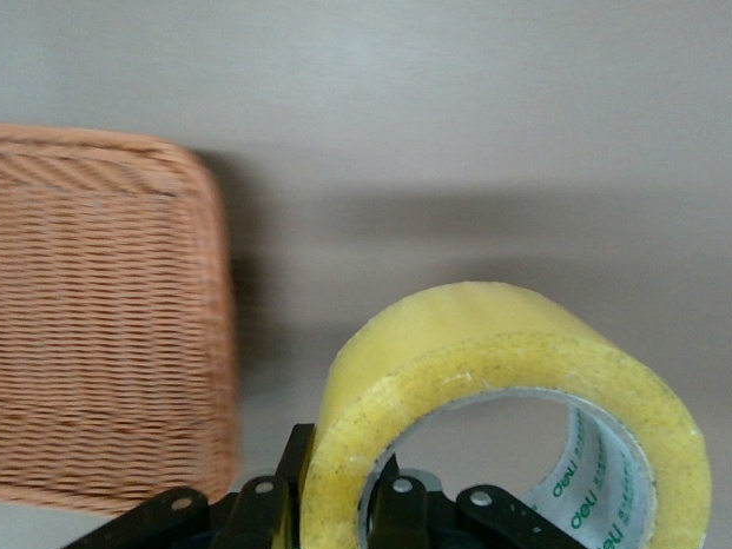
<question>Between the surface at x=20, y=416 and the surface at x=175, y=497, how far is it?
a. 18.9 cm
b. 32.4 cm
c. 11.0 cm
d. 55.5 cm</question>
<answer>b. 32.4 cm</answer>
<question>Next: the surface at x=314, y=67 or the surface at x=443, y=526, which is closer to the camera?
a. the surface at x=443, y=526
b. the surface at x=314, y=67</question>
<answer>a. the surface at x=443, y=526</answer>
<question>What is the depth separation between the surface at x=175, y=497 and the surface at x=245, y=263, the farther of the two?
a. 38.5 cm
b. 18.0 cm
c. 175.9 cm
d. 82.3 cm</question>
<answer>b. 18.0 cm</answer>
